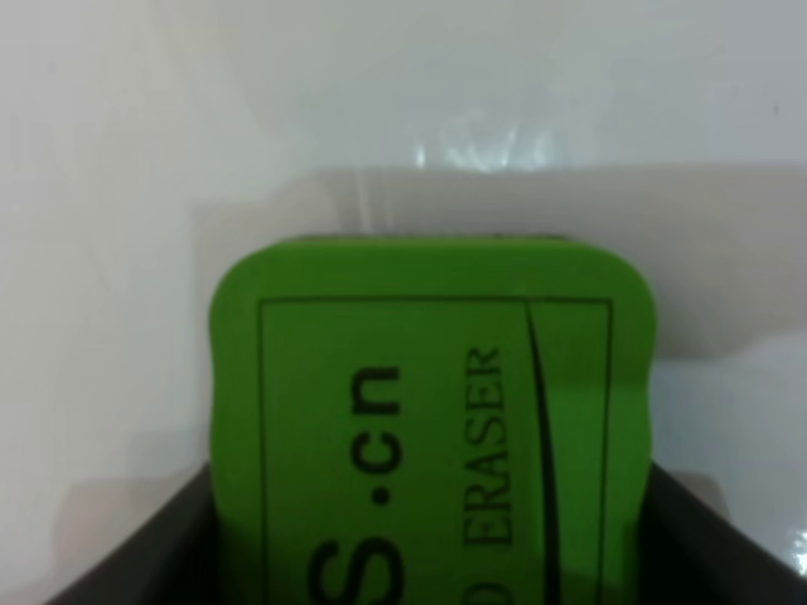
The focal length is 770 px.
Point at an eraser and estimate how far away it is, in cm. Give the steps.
Pixel: (429, 430)
Opposite edges: (211, 421), (648, 421)
Size in pixels = 648 - 211 = 437 px
Physical size: about 5.5 cm
Distance from the camera = focal length * physical size / size in pixels = 770 * 5.5 / 437 = 9.7 cm
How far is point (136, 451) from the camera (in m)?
0.132
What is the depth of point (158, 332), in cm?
12.8
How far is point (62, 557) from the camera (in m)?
0.136
